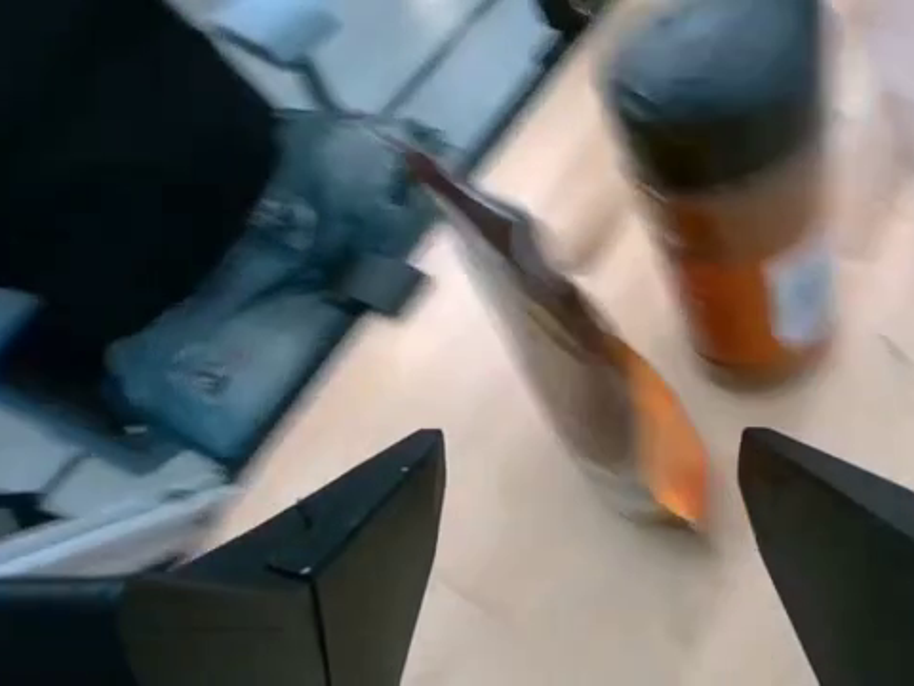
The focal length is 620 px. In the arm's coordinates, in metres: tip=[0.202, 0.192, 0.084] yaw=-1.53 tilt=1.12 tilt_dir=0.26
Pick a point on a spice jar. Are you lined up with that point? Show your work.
Spice jar: pixel (711, 94)
Going straight down, the gripper lands at: (695, 594)
Error right in the image ≈ 0.037 m
Error up in the image ≈ 0.056 m
Image right, in the arm's axes = (cos(yaw), sin(yaw)) = (cos(-1.53), sin(-1.53)) = (0.041, -0.999)
Image up, in the arm's axes = (-sin(yaw), cos(yaw)) = (0.999, 0.041)
Move = error right · image right + error up · image up = 0.037 · (0.041, -0.999) + 0.056 · (0.999, 0.041) = (0.057, -0.035) m
Goal = tip + move = (0.202, 0.192) + (0.057, -0.035) = (0.259, 0.157) m
Distance to move = √(0.057² + (-0.035)²) = 0.067 m
Lined up (within 0.02 m)? 0.067 ≥ 0.02, so no
